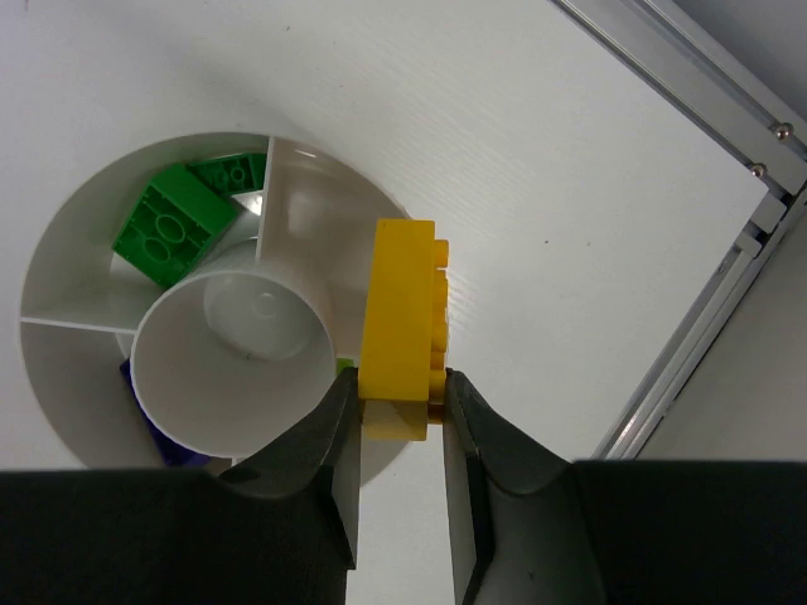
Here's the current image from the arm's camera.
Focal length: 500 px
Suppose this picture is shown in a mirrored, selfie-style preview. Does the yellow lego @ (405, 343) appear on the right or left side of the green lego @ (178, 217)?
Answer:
left
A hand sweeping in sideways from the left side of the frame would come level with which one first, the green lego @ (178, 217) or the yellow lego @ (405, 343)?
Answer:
the green lego
